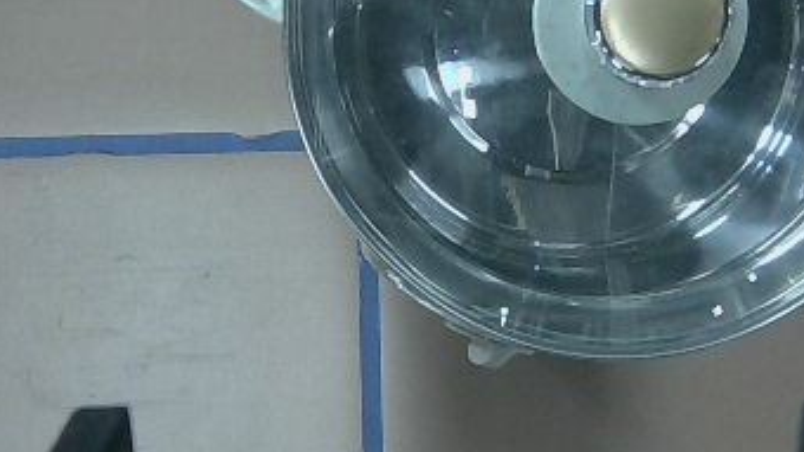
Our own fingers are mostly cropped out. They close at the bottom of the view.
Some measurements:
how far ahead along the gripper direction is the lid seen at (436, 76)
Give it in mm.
308

